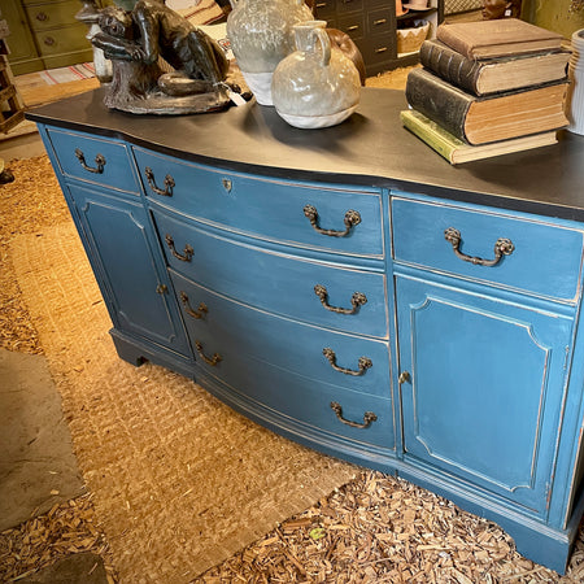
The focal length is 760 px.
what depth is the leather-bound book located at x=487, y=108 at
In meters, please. 1.56 m.
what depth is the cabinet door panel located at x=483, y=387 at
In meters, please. 1.75 m.
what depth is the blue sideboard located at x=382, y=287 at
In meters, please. 1.75 m.
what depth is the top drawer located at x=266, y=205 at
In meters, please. 1.78 m.
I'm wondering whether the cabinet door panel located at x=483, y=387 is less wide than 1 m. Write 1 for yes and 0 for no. 1
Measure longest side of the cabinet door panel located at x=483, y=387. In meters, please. 0.56 m.
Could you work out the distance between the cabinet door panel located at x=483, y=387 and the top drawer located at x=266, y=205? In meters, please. 0.65 m.
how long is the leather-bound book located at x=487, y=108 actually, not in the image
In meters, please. 0.34 m.
